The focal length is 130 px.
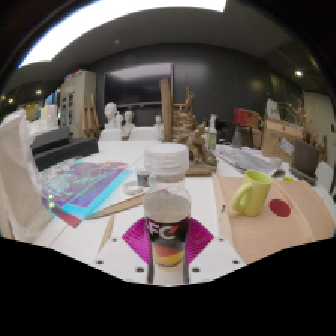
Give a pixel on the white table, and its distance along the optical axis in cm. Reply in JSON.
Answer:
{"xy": [204, 204], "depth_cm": 33.3}

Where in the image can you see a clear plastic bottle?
(167, 210)

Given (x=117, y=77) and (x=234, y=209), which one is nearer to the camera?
(x=234, y=209)

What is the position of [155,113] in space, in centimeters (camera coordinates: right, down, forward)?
(-26.6, -105.6, 240.6)

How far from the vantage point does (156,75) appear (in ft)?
6.665

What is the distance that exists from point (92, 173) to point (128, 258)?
0.435m

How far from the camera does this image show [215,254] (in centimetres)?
7.3

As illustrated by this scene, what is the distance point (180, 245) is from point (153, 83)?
8.544 feet

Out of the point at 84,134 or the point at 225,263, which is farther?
the point at 84,134

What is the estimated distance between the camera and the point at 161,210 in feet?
0.324

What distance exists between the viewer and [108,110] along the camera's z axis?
2103 mm

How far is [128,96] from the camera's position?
2235mm

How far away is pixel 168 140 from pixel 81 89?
275.2 cm

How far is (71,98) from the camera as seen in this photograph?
7.039 feet

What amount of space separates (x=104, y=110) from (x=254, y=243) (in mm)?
3084

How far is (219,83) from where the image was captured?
2012mm

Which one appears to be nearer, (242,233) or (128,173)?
(242,233)

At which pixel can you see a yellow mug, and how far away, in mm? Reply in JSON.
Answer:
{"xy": [252, 192], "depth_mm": 246}

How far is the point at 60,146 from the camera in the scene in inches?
25.55

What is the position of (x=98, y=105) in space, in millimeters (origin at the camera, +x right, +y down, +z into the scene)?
(-1638, -1428, 2469)
